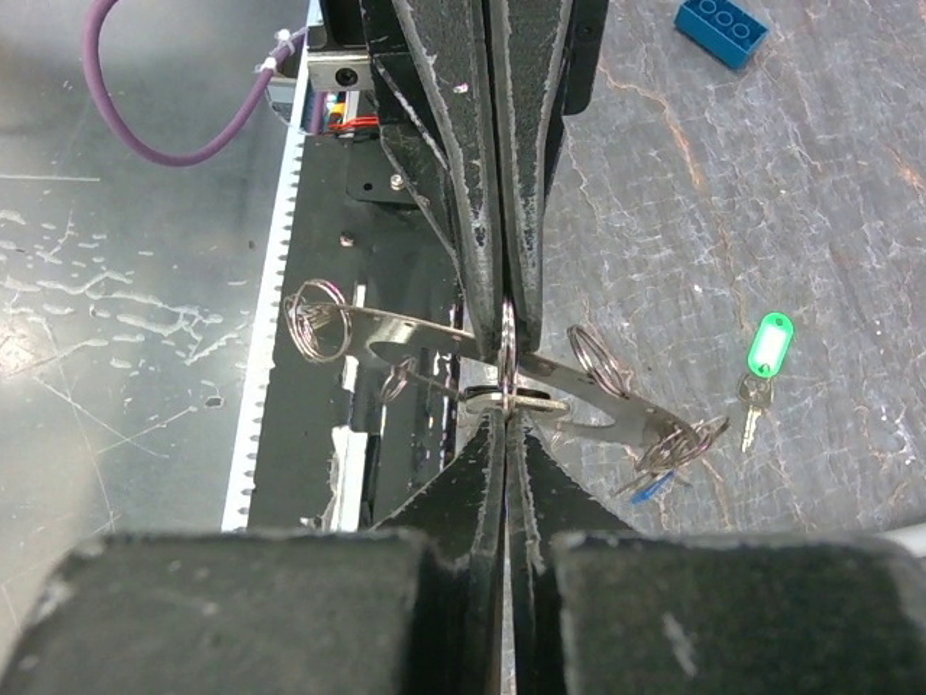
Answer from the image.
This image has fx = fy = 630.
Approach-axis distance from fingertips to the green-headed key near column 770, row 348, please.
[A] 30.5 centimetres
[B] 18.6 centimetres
[B]
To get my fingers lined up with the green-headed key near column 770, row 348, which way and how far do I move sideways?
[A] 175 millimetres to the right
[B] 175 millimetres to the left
[A]
